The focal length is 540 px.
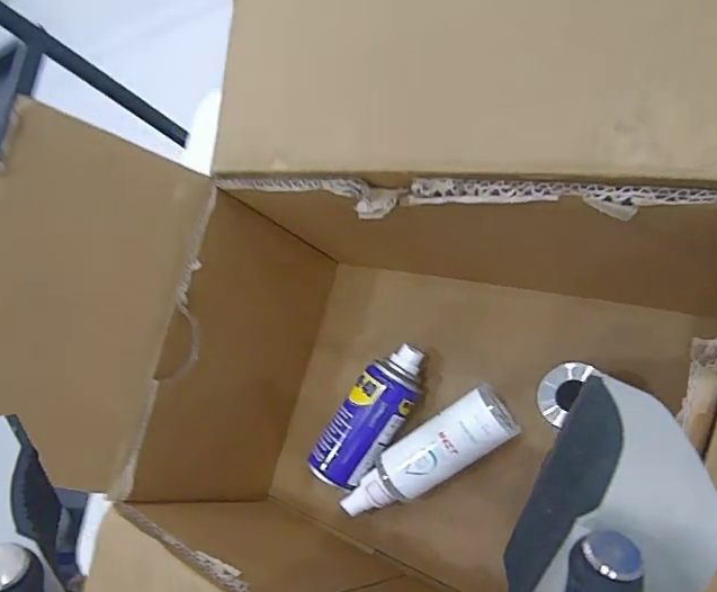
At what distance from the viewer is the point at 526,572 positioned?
0.286 ft

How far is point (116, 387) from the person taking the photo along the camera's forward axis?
34.1cm

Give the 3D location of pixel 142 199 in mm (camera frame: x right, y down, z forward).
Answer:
(-139, -59, 345)

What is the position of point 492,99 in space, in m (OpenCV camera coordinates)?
(0.059, -0.086, 0.256)

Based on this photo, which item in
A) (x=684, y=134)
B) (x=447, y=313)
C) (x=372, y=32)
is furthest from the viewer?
(x=447, y=313)

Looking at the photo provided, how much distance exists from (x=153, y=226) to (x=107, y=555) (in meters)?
0.213

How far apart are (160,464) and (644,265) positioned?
32.0 centimetres

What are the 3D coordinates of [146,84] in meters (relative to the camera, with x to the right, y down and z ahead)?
(-0.754, -0.735, 1.944)

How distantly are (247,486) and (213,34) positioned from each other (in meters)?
1.770

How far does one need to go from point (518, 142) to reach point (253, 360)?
0.257 m

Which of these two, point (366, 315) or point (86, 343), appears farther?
point (366, 315)

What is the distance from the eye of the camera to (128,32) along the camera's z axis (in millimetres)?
2128

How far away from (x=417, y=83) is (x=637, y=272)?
0.486 feet

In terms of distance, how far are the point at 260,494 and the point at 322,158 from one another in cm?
28.8

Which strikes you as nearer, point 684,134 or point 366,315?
point 684,134

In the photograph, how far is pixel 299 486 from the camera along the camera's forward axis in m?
0.442

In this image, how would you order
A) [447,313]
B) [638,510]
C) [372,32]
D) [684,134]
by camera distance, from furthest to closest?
[447,313]
[372,32]
[684,134]
[638,510]

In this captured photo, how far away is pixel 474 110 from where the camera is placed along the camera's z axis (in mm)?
261

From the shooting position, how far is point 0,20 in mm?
643

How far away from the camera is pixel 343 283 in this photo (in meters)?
0.475

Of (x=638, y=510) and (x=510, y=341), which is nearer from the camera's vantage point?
(x=638, y=510)

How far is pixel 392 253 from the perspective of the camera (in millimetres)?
400

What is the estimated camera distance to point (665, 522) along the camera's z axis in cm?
7.6
